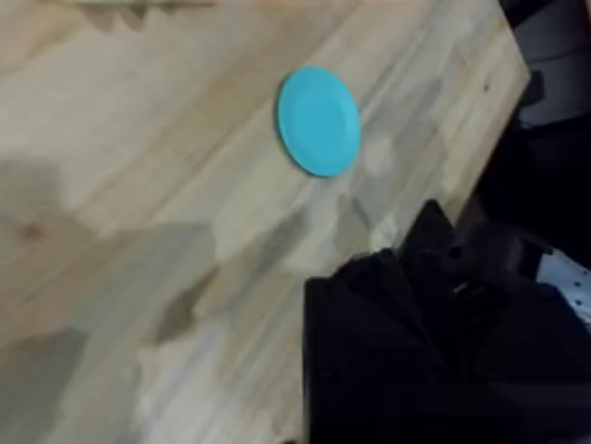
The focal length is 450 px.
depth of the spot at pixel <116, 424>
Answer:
That's 0.327 m.
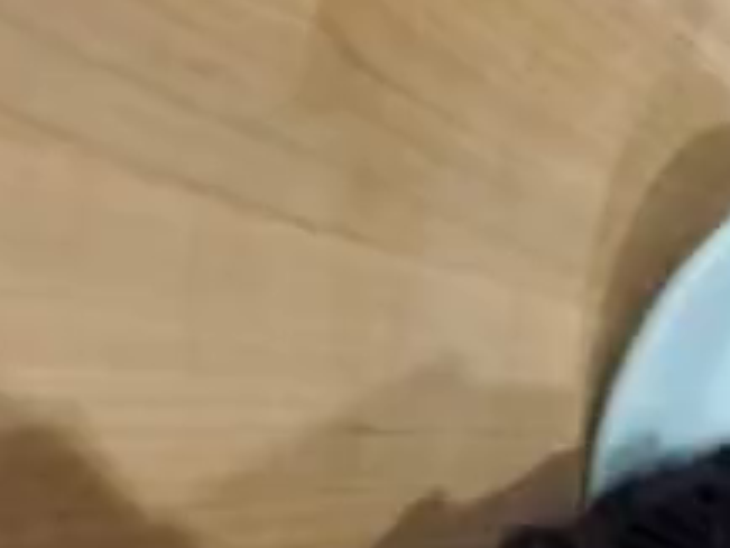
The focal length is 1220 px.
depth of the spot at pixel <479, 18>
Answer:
That's 0.164 m.
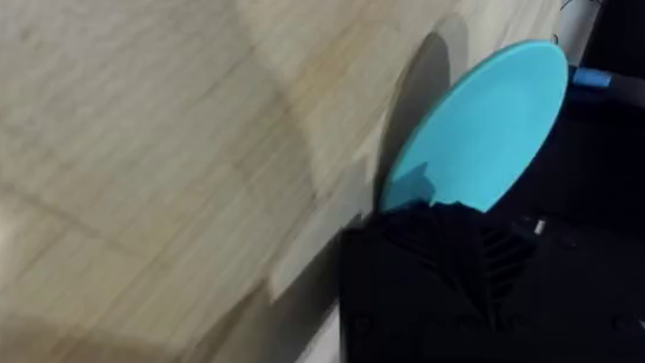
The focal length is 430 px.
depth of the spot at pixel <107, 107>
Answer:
That's 0.062 m.
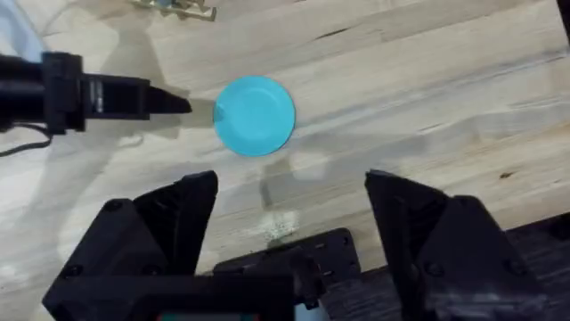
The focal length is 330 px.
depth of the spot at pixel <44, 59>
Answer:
That's 0.253 m.
